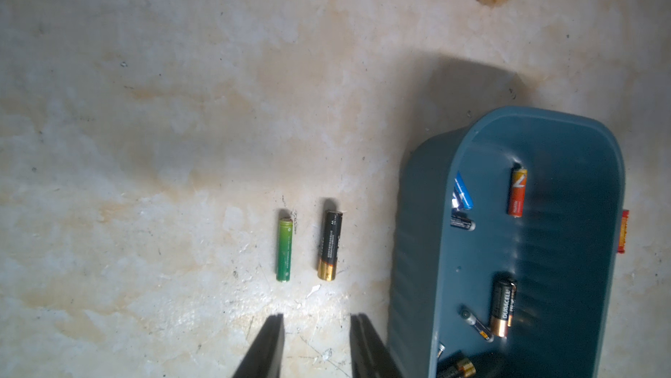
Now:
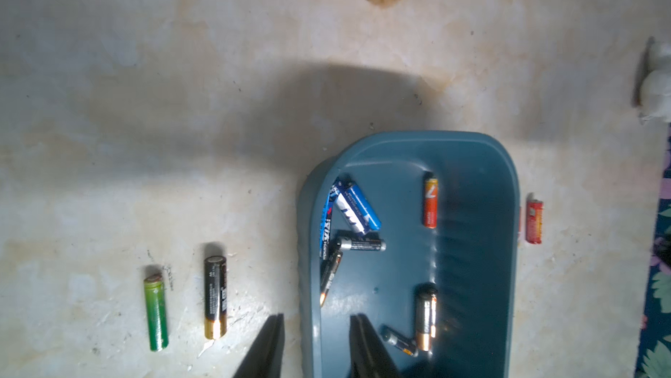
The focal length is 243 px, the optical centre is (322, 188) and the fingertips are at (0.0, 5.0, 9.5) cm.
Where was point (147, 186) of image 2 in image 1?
[289, 142]
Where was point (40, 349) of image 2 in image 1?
[199, 263]
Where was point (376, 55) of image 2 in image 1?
[479, 50]
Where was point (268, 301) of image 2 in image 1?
[366, 260]
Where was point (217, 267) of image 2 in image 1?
[337, 217]
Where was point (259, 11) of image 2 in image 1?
[389, 5]
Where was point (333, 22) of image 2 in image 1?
[446, 18]
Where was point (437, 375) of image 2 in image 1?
[510, 365]
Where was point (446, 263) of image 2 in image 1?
[529, 254]
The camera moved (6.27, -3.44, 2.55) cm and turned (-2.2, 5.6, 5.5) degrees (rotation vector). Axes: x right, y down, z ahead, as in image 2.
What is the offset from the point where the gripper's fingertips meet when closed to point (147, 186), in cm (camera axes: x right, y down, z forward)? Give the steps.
Same point in image 1: (289, 142)
Lens distortion: small
With the camera's turn undone = (289, 142) rotated by (2.2, -5.6, -5.5) degrees = (259, 136)
Disparity in x = 259 - 147 = 112 px
Pixels from centre = 259 - 322 = -63 px
Depth = (focal length * move right - pixels from centre * move ahead) / disparity = (243 * 6.27 - (-63) * 2.55) / 112 = (1523.61 - (-160.65)) / 112 = 1684.26 / 112 = 15.0 cm
Right of the camera = (x - centre x) * depth / focal length = (147 - 322) * 15.0 / 243 = -10.8 cm
Down from the camera = (y - centre y) * depth / focal length = (186 - 188) * 15.0 / 243 = -0.1 cm
Offset = (right, down, depth) - fingertips = (-10.8, -0.1, 15.0) - (0.0, 5.0, 9.5) = (-10.8, -5.1, 5.5) cm
Is that point where the fingertips would close? no
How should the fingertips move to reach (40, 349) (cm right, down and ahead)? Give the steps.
Same point in image 1: (199, 263)
Lens distortion: small
With the camera's turn undone = (199, 263) rotated by (2.2, -5.6, -5.5) degrees = (177, 270)
Disparity in x = 177 - 40 = 137 px
Pixels from centre = 177 - 322 = -145 px
Depth = (focal length * move right - pixels from centre * move ahead) / disparity = (243 * 6.27 - (-145) * 2.55) / 137 = (1523.61 - (-369.75)) / 137 = 1893.36 / 137 = 13.8 cm
Right of the camera: about -16.2 cm
Down from the camera: about 8.6 cm
Offset = (right, down, depth) - fingertips = (-16.2, 8.6, 13.8) - (0.0, 5.0, 9.5) = (-16.2, 3.6, 4.3) cm
Is that point where the fingertips would close? no
